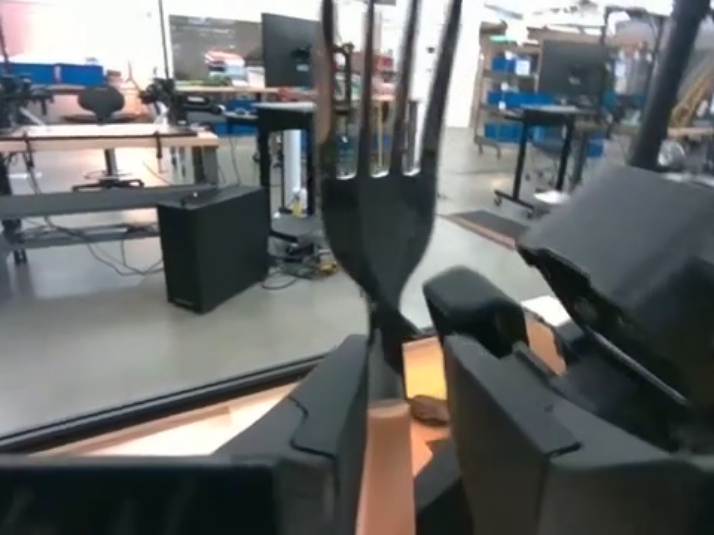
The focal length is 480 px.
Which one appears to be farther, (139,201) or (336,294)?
(336,294)

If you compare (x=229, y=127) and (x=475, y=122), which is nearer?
(x=229, y=127)

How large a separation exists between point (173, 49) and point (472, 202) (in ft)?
10.414

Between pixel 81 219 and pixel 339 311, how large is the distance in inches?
69.11

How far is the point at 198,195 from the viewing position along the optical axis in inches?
103.07

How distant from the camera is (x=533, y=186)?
5125 mm

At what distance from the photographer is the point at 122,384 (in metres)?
1.996

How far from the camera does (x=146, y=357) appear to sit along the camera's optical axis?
219.0 cm

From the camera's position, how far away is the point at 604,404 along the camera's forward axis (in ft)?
0.463

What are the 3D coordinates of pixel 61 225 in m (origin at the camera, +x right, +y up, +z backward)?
(-1.823, 0.261, -2.986)

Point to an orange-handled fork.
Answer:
[387, 223]

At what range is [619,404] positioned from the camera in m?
0.140

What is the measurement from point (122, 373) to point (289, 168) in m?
2.221

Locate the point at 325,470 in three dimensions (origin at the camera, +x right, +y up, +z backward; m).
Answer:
(-0.004, -0.023, -0.054)

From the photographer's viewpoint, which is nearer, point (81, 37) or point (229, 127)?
point (229, 127)

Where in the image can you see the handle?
(387, 431)

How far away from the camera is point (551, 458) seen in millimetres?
59

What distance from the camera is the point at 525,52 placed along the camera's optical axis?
15.393 feet

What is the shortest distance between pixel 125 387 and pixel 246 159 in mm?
2045
